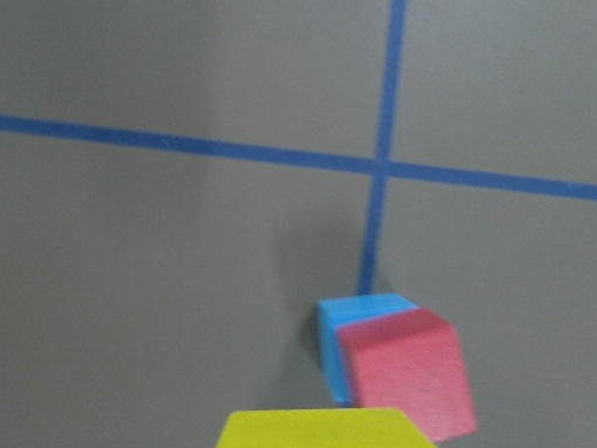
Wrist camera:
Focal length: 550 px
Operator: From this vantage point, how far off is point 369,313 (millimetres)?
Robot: 320 millimetres
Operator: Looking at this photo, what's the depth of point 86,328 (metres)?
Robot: 0.339 metres
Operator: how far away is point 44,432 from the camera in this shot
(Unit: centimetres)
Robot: 34.0 centimetres
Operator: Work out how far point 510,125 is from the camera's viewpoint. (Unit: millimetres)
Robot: 355 millimetres
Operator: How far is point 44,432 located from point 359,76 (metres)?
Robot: 0.297 metres
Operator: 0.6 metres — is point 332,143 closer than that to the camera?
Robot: Yes
